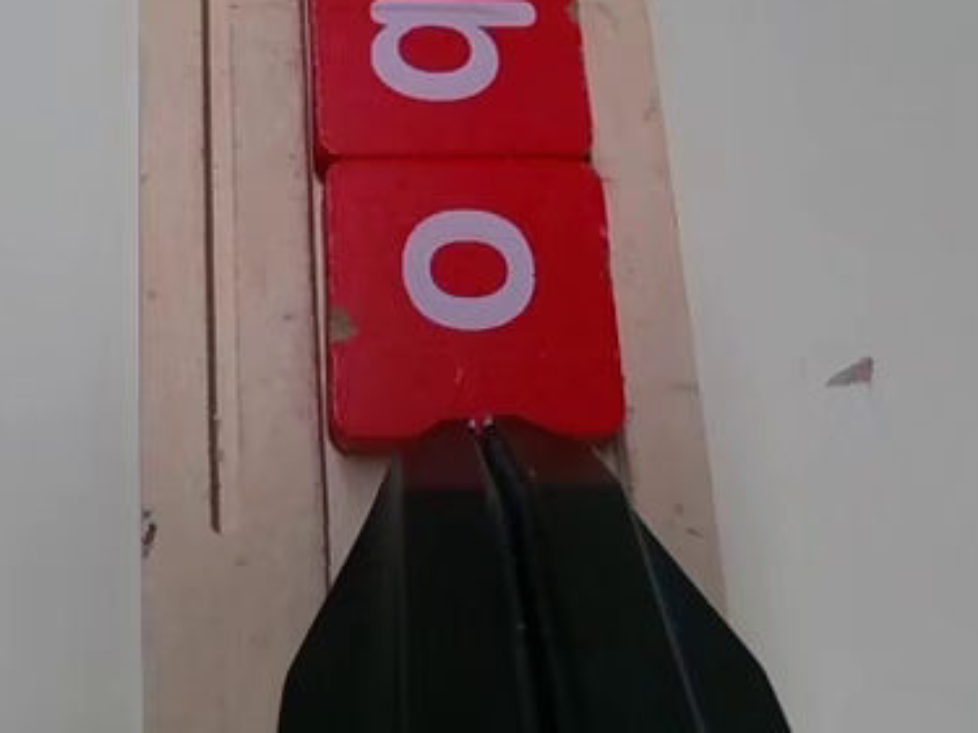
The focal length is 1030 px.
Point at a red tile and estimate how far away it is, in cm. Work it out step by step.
Pixel: (470, 267)
Opposite edges: (329, 307), (611, 300)
Size in the image = √((611 − 329)² + (307 − 300)²) = 282 px
True size ≈ 3.0 cm
Distance from the camera = focal length × true size ÷ size in the image = 1030 × 3.0 ÷ 282 = 11.0 cm
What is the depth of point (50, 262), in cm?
11.6
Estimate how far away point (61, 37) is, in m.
0.122
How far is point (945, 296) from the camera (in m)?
0.127
